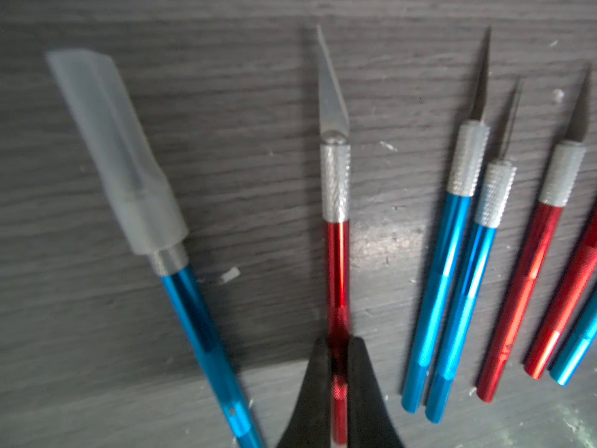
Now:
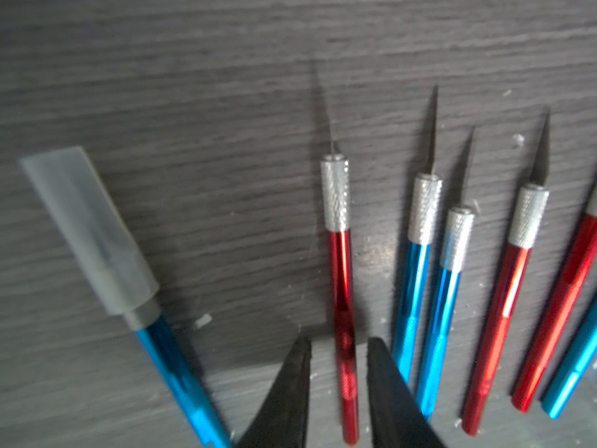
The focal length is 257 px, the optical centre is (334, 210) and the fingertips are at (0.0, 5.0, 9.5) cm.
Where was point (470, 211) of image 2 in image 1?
[512, 164]
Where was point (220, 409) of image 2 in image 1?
[240, 375]
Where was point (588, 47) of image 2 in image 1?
out of view
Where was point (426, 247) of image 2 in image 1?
[467, 200]
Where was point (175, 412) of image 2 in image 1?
[193, 377]
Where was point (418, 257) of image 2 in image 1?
[458, 211]
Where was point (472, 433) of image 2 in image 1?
[487, 400]
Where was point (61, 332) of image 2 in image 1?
[70, 281]
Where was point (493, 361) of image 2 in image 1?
[515, 325]
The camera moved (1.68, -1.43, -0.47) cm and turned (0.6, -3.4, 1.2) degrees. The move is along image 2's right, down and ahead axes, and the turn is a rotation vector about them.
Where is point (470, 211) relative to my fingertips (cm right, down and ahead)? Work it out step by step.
In image 1: (512, 164)
Lens distortion: small
Corrected for the turn = (512, 164) rotated by (-0.6, 3.4, -1.2) degrees = (534, 161)
Parallax in x = 534 - 470 = 64 px
Pixels from centre = 534 - 334 = 200 px
Depth = (focal length * move right - pixels from centre * move ahead) / parallax = (257 * 1.68 - 200 * (-0.47)) / 64 = (431.76 - (-94)) / 64 = 525.76 / 64 = 8.2 cm
Right of the camera = (x - centre x) * depth / focal length = (470 - 334) * 8.2 / 257 = 4.3 cm
Down from the camera = (y - centre y) * depth / focal length = (211 - 210) * 8.2 / 257 = 0.0 cm
Offset = (right, down, depth) - fingertips = (4.3, 0.0, 8.2) - (0.0, 5.0, 9.5) = (4.3, -5.0, -1.3) cm
Between the fingers? no
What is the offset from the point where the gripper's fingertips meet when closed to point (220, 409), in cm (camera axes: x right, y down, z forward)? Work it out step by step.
In image 1: (240, 375)
Lens distortion: small
Corrected for the turn = (240, 375) rotated by (-0.6, 3.4, -1.2) degrees = (260, 377)
Parallax in x = 260 - 220 = 40 px
Pixels from centre = 260 - 334 = -74 px
Depth = (focal length * move right - pixels from centre * move ahead) / parallax = (257 * 1.68 - (-74) * (-0.47)) / 40 = (431.76 - 34.78) / 40 = 396.98 / 40 = 9.9 cm
Right of the camera ≈ -4.4 cm
Down from the camera ≈ 7.3 cm
Offset = (right, down, depth) - fingertips = (-4.4, 7.3, 9.9) - (0.0, 5.0, 9.5) = (-4.4, 2.3, 0.4) cm
Between the fingers? no
